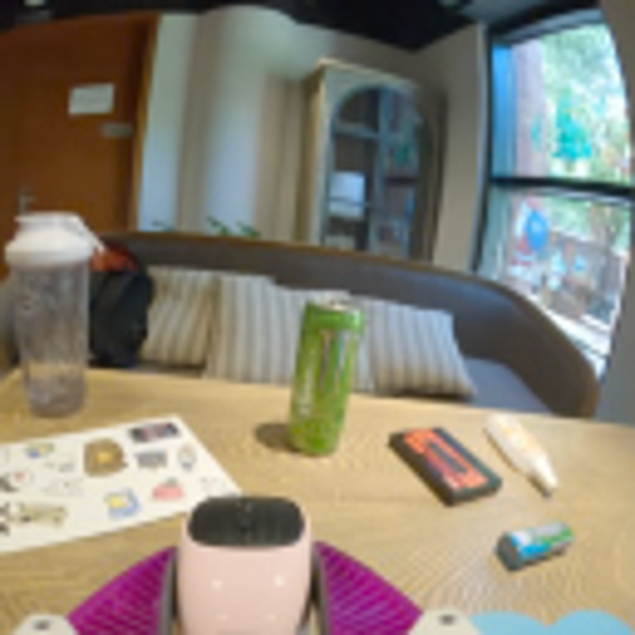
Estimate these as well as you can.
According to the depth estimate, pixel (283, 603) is 107 mm from the camera.
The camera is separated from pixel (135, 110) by 2587 mm.
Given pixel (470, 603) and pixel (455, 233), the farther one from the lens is pixel (455, 233).
